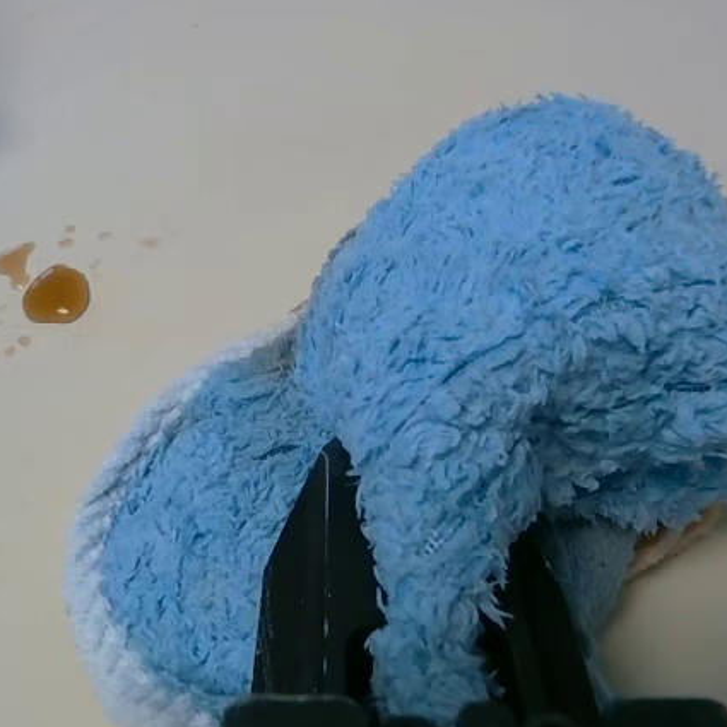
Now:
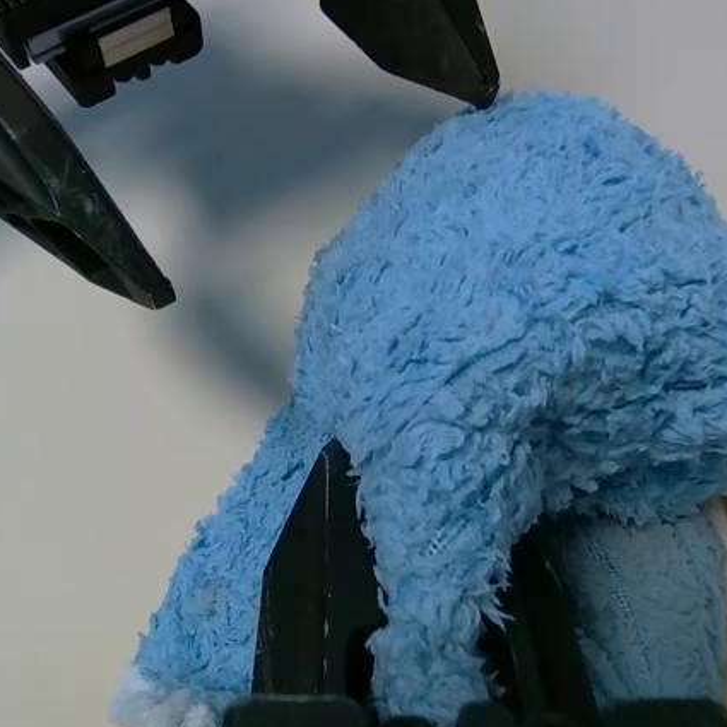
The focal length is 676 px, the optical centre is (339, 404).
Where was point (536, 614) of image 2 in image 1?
on the gripper
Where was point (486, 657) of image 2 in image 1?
on the gripper
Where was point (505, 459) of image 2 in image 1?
moved
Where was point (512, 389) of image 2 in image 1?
moved
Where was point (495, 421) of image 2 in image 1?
moved
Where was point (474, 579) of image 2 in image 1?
moved
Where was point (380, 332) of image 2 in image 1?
moved
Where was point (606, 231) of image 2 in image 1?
moved
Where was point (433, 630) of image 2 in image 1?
moved
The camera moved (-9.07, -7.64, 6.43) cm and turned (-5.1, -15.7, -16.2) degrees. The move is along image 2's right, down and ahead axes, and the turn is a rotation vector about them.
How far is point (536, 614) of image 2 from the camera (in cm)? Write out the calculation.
In image 1: it moves with the camera, so can't triangulate
Estimated depth ~ 8.4 cm
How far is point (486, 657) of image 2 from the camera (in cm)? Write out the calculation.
In image 1: it moves with the camera, so can't triangulate
Estimated depth ~ 8.1 cm
